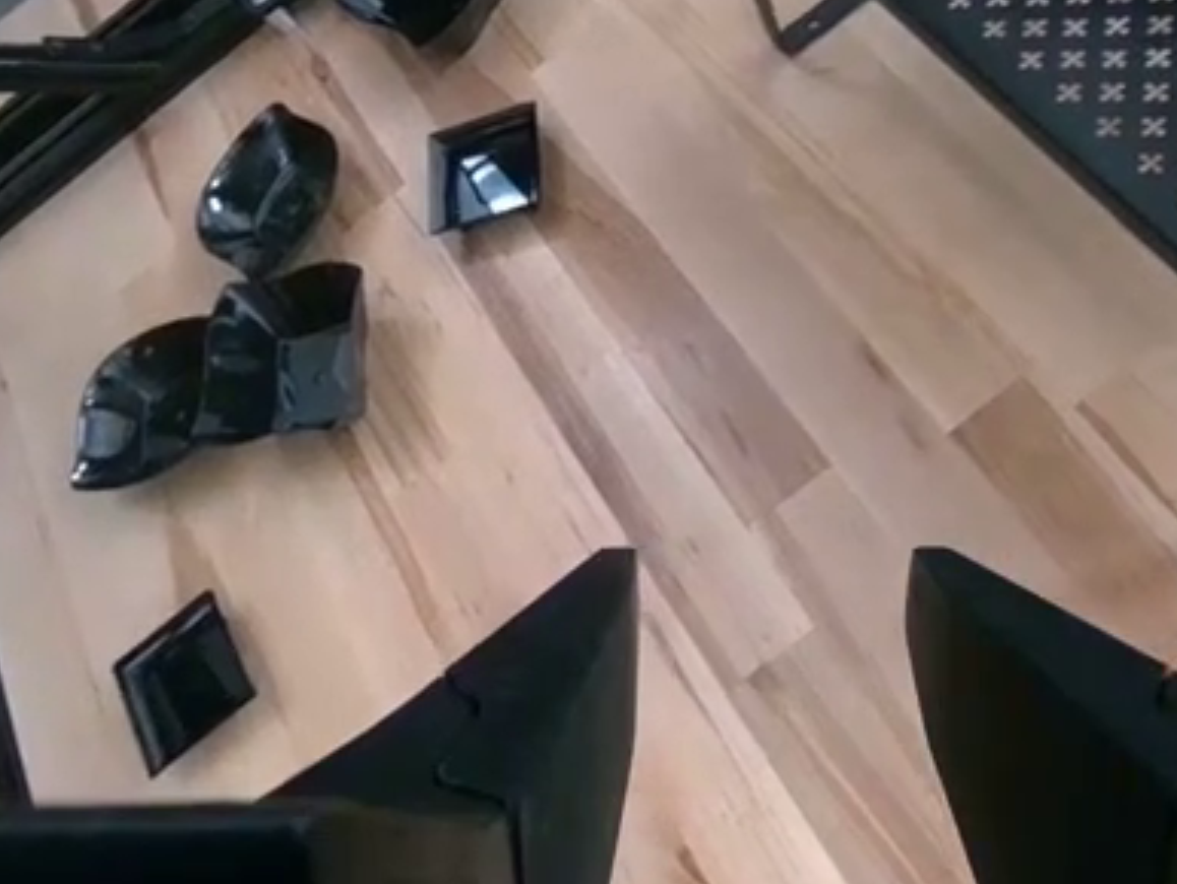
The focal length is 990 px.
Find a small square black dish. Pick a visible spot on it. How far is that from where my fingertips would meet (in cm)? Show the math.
Where the fingertips would meet: at (788, 581), depth ≈ 10.9 cm
Small square black dish: at (181, 675), depth ≈ 46.0 cm
Forward = object depth − fingertip depth = 46.0 − 10.9 = 35.1 cm
Right of the fingertips ≈ -25.0 cm
Down from the fingertips ≈ 10.4 cm
Straight-line distance = √(forward² + right² + down²) = √(35.1² + (-25.0)² + 10.4²) = 44.3 cm
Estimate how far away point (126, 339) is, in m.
0.557
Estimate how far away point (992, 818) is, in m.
0.083
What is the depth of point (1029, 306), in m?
0.404
